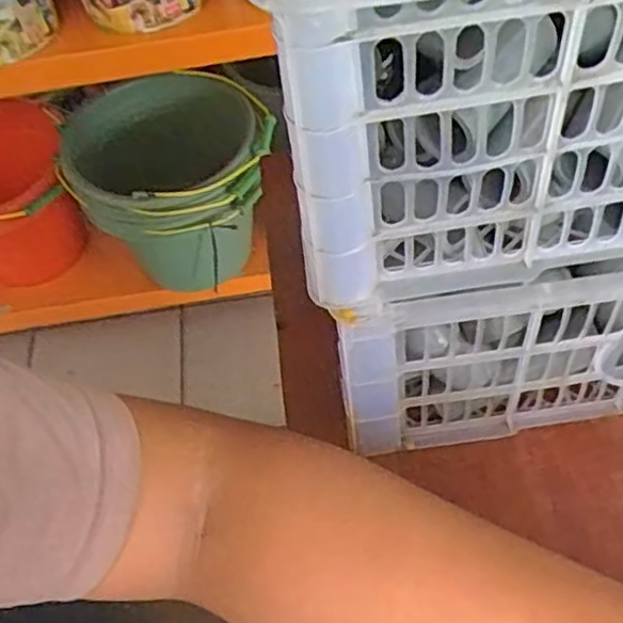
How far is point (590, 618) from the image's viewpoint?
0.304 meters

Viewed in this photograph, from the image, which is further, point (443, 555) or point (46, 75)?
point (46, 75)

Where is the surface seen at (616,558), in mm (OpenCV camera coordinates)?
(168, 136, 382)

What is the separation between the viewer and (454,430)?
0.430 m

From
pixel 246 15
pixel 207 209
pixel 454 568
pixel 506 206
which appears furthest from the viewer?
pixel 207 209

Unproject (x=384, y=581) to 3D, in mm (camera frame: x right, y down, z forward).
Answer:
(33, 123, 318)

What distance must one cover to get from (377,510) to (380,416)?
0.066 metres

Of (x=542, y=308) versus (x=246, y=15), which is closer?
(x=542, y=308)

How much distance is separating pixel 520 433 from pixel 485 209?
19.1cm

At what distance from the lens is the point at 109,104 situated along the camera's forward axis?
1134 millimetres

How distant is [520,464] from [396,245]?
174mm

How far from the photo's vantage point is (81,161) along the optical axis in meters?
1.120

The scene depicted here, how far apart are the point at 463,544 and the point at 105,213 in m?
0.785

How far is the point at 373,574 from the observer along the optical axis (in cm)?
32.0

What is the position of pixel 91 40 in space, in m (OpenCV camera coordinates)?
(-0.252, -0.311, 0.838)

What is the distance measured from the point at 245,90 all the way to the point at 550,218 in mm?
793

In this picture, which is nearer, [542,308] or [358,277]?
[358,277]

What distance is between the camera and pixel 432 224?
11.27 inches

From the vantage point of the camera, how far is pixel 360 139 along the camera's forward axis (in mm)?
245

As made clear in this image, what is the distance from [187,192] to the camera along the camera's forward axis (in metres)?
0.946

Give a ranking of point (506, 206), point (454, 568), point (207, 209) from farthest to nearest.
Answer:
point (207, 209) → point (454, 568) → point (506, 206)

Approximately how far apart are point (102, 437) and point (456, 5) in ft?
0.781

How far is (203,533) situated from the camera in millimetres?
348
